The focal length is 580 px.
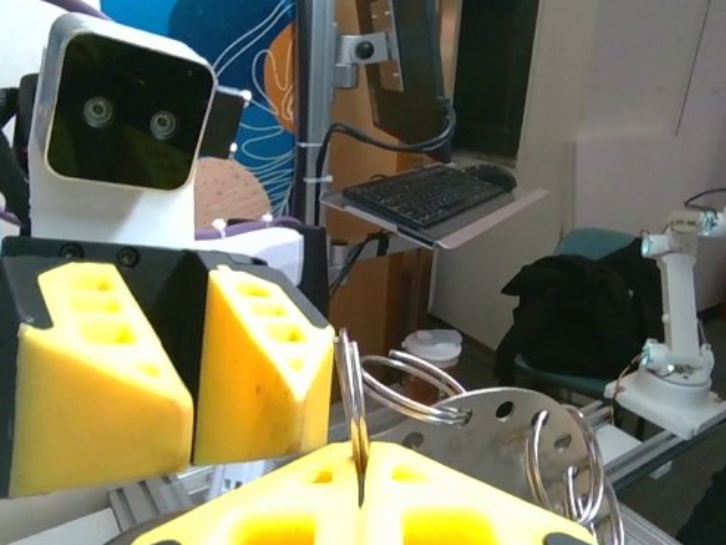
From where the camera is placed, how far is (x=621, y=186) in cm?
249.5

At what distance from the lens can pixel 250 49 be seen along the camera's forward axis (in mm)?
693

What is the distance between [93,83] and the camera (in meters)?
0.15

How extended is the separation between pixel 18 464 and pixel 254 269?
0.09 meters

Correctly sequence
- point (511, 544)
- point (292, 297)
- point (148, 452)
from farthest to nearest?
point (292, 297) > point (148, 452) > point (511, 544)

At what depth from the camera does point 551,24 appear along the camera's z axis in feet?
7.45

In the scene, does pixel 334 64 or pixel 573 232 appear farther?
pixel 573 232

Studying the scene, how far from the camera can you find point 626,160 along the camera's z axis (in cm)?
245.6

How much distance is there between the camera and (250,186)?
75.2 cm

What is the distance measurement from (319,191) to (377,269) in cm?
44.5

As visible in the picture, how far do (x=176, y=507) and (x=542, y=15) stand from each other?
2.25 m

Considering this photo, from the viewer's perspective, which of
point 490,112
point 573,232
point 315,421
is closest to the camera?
point 315,421

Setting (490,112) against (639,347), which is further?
(490,112)

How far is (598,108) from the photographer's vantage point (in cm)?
227.1

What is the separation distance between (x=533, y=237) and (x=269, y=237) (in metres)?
2.17

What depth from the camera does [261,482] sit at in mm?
78

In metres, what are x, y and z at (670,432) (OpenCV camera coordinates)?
(0.494, 0.256, 0.939)

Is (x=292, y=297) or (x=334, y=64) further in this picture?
(x=334, y=64)

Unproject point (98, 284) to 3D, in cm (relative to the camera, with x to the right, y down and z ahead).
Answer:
(-6.6, 0.3, 14.3)

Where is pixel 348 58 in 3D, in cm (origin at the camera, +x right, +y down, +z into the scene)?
(-1.8, -27.3, 73.3)

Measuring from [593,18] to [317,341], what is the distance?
2354 millimetres

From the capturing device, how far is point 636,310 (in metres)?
1.81

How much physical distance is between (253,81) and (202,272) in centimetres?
59.0
